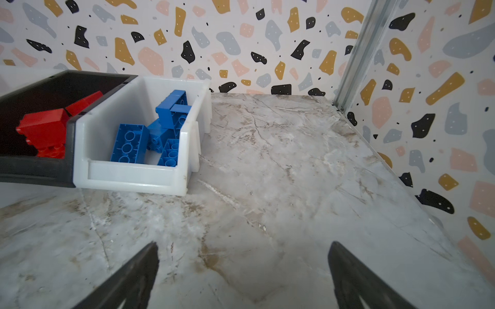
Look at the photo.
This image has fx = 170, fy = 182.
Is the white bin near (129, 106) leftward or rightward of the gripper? left
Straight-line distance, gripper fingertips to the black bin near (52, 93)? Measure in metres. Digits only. 0.357
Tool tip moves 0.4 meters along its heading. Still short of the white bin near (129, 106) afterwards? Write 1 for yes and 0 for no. 0
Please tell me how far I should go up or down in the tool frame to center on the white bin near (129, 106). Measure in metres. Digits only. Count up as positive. 0.030
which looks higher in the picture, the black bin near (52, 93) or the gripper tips the black bin near (52, 93)
